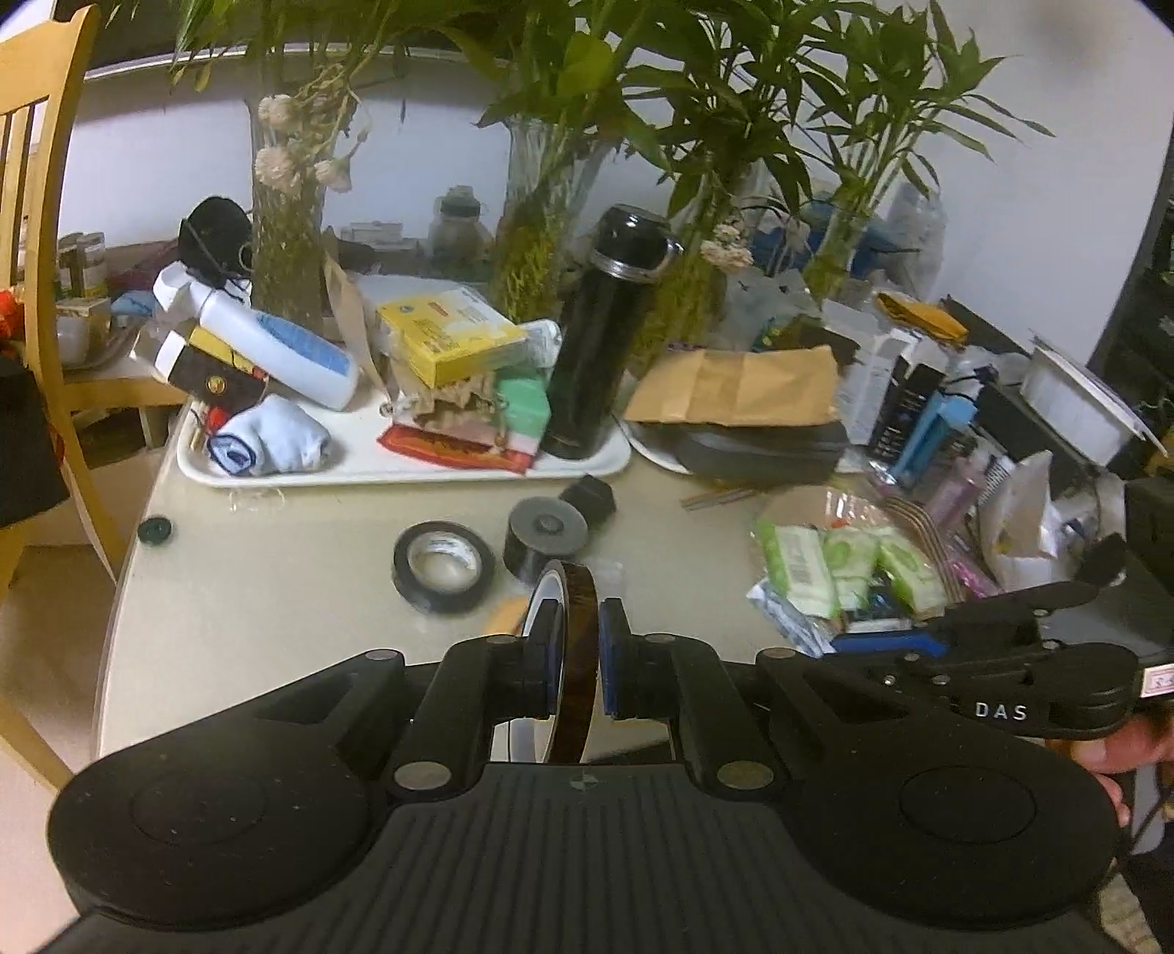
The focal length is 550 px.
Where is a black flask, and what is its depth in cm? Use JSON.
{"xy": [633, 249], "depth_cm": 40.1}
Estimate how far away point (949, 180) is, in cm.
105.3
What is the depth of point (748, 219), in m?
1.075
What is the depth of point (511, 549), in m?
0.394
